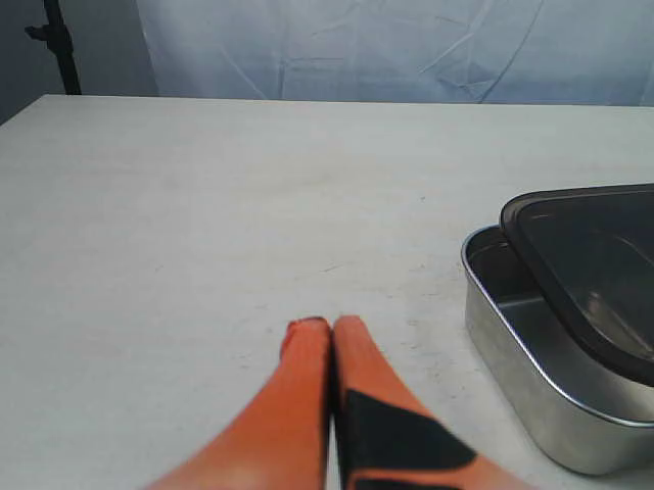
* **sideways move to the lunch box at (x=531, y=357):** 0.100 m right
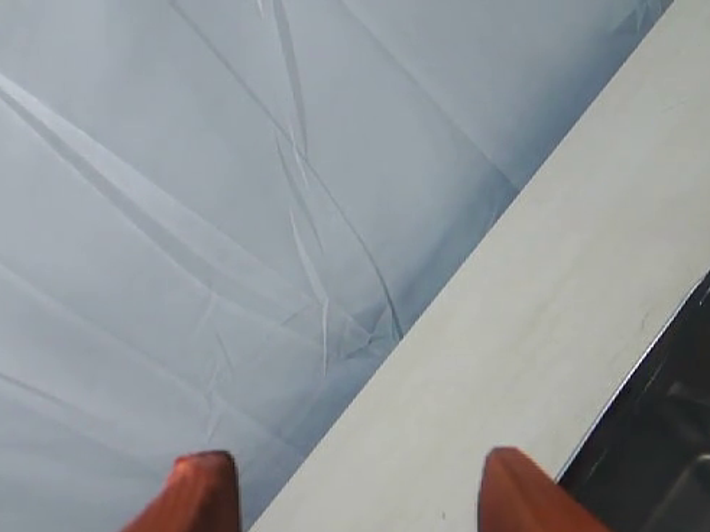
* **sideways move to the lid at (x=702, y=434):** 0.190 m right
